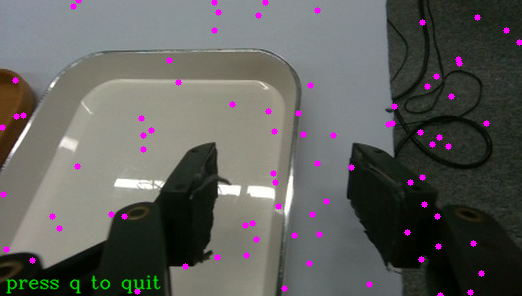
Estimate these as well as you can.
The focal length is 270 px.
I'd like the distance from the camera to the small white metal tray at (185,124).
6.1 inches.
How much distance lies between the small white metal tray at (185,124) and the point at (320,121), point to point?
About 3.0 inches, straight-line.
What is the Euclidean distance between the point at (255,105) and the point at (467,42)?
My estimate is 46.5 inches.
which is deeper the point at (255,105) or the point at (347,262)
The point at (255,105) lies farther out.
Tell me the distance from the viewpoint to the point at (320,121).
About 5.8 inches.
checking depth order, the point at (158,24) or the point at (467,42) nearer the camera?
The point at (158,24), it seems.
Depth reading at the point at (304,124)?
Roughly 5.8 inches from the viewpoint.
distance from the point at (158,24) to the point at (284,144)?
My estimate is 5.4 inches.
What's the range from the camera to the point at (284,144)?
That's 5.5 inches.
